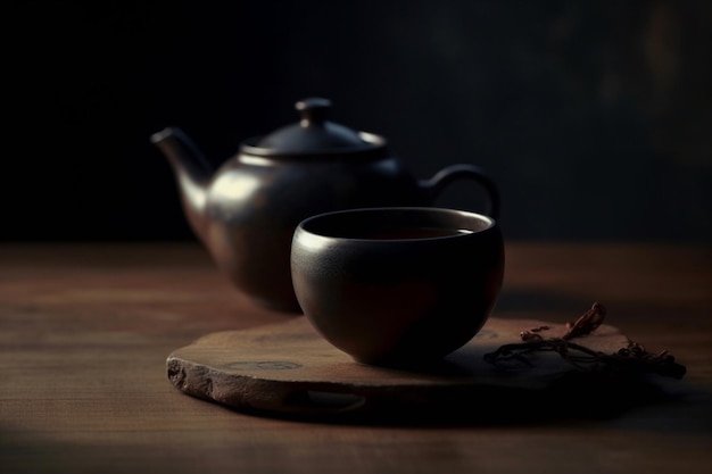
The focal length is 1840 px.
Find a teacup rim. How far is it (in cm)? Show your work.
Pixel: (399, 208)
Edges: (297, 226), (495, 219)
Apparent span = sqrt((495 - 297)**2 + (226 - 219)**2) = 198 px
Real span ~ 8.3 cm
Distance from the camera = focal length * real span / apparent span = 1840 * 8.3 / 198 = 77.1 cm
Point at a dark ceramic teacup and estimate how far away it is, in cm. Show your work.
Pixel: (398, 280)
Edges: (294, 282), (503, 277)
Apparent span = sqrt((503 - 294)**2 + (282 - 277)**2) = 209 px
Real span ~ 8.5 cm
Distance from the camera = focal length * real span / apparent span = 1840 * 8.5 / 209 = 74.8 cm
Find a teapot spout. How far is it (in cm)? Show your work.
Pixel: (187, 174)
Edges: (171, 127), (204, 241)
Apparent span = sqrt((204 - 171)**2 + (241 - 127)**2) = 119 px
Real span ~ 6.2 cm
Distance from the camera = focal length * real span / apparent span = 1840 * 6.2 / 119 = 95.9 cm
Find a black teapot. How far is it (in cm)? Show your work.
Pixel: (291, 193)
Edges: (185, 214), (475, 166)
Apparent span = sqrt((475 - 185)**2 + (214 - 166)**2) = 294 px
Real span ~ 14.5 cm
Distance from the camera = focal length * real span / apparent span = 1840 * 14.5 / 294 = 90.7 cm
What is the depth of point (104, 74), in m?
1.23
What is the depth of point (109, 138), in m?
1.25
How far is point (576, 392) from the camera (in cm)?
74.7
